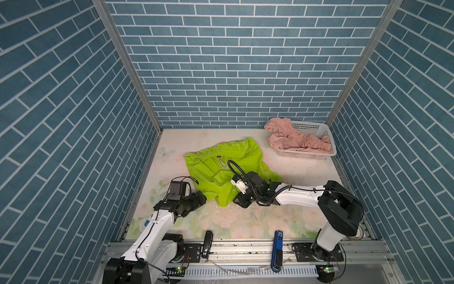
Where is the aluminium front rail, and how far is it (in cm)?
(243, 252), 76.8 cm
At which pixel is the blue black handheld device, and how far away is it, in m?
(277, 256), 0.722 m
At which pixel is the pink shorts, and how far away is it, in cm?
(281, 135), 110.2 cm
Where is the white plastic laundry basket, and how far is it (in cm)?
(321, 129), 114.9 cm
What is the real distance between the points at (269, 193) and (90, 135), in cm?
72.8
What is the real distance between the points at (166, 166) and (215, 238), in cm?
50.8
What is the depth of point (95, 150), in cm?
70.5
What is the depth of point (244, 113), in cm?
118.7
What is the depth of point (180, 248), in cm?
66.8
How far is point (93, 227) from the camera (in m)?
0.69
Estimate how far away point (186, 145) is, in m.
1.16
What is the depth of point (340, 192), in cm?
49.0
